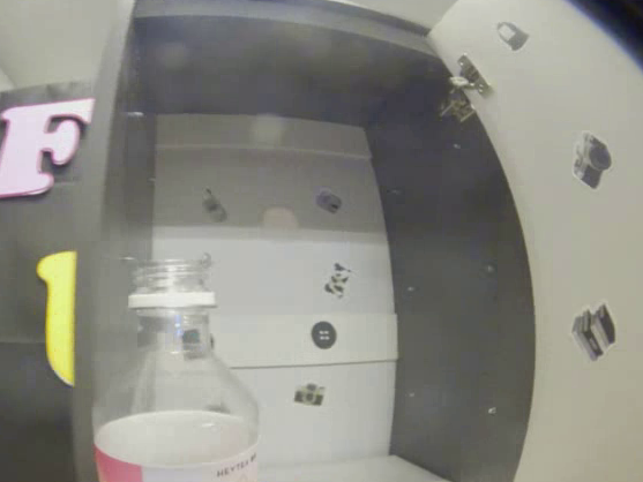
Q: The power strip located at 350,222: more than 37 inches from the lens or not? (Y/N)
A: no power strip in view
